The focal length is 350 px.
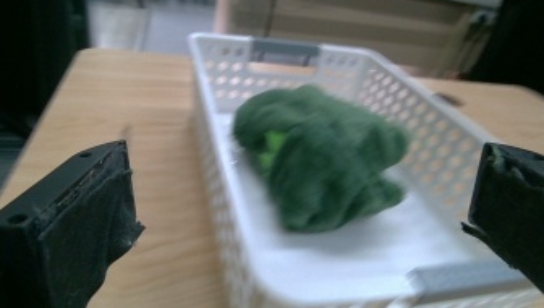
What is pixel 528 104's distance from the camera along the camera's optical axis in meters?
0.623

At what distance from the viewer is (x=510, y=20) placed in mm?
1390

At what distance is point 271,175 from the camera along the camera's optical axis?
10.35 inches

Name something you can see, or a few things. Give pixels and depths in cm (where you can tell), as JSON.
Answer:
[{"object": "green cloth", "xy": [318, 156], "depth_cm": 24.4}, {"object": "basket", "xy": [246, 278]}]

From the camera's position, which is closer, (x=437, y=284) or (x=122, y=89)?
(x=437, y=284)

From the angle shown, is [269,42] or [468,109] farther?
[468,109]

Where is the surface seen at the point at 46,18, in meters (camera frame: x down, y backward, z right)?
(-0.446, -1.121, -0.745)

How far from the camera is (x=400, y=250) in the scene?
267 millimetres

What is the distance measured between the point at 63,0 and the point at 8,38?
8.42 inches

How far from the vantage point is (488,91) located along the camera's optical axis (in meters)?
0.645

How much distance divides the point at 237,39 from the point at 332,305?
0.284m

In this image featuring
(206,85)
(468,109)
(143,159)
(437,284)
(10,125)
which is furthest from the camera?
(10,125)

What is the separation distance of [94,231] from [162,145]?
0.840ft

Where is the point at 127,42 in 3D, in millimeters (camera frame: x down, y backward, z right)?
(-736, -2283, -962)

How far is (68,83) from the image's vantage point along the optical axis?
1.234ft

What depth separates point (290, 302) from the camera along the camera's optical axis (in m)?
0.128

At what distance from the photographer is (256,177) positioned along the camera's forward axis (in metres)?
0.304

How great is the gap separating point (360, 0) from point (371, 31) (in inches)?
6.74
